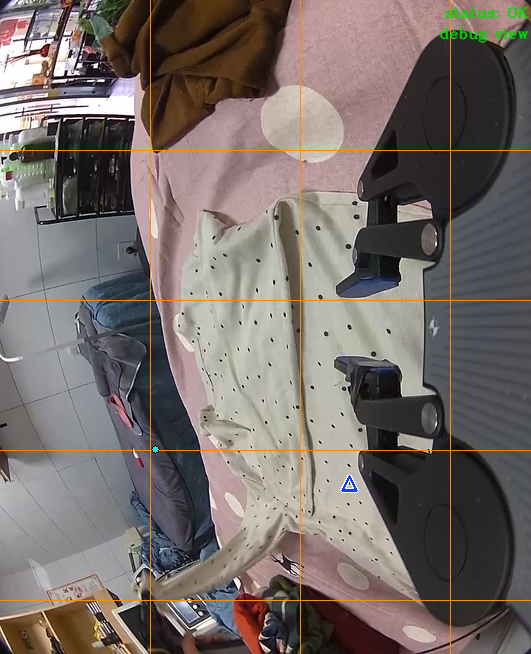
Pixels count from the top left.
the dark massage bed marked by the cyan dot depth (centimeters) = 105.1
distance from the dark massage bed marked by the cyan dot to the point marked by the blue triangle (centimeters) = 94.5
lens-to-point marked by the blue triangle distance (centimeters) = 31.3
